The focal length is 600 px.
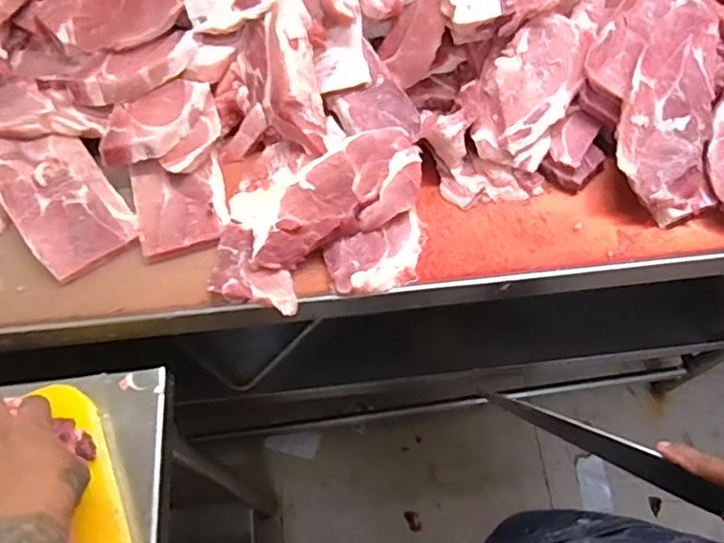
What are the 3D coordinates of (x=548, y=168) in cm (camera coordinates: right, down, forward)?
(21.3, -11.6, 67.2)

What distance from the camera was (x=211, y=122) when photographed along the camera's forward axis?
0.715m

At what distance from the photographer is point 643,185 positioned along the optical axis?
0.624m

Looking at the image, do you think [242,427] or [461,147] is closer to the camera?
[461,147]

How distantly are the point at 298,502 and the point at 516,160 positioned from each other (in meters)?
0.902

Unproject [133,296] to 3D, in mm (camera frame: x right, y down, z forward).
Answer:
(-242, 28, 655)

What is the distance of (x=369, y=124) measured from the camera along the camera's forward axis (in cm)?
69.2

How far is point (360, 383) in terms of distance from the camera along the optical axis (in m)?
1.288

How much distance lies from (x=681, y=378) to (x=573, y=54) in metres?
0.876

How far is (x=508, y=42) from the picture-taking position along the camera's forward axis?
661 mm

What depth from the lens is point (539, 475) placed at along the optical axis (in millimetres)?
1311

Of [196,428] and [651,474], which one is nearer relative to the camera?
[651,474]

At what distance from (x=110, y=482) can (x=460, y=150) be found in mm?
495

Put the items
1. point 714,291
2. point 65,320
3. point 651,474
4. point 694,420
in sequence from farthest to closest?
point 694,420 > point 714,291 > point 65,320 > point 651,474

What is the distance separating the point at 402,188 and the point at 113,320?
0.336 meters

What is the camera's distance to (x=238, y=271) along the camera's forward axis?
640 millimetres

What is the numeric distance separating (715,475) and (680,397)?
36.28 inches

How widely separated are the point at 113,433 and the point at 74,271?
0.177 meters

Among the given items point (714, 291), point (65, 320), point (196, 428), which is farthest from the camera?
point (196, 428)

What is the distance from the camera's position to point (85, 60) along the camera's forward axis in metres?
0.743

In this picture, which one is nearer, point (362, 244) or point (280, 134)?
point (362, 244)

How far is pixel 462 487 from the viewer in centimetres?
132.3

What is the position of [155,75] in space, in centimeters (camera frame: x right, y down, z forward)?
(-23.4, -22.3, 71.3)
